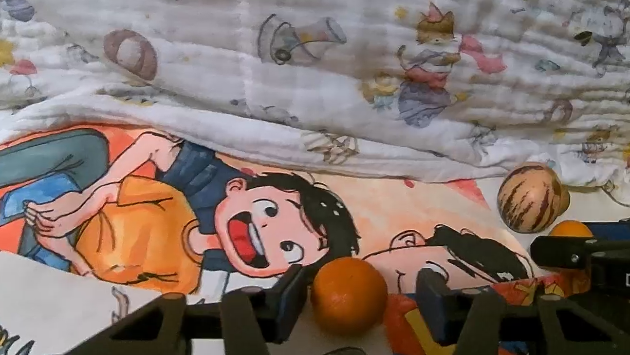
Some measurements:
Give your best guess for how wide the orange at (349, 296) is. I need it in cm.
3.3 centimeters
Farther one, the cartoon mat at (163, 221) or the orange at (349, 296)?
the cartoon mat
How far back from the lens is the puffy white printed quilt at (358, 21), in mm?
178 millimeters
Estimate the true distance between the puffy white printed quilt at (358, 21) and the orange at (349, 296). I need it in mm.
138 millimeters
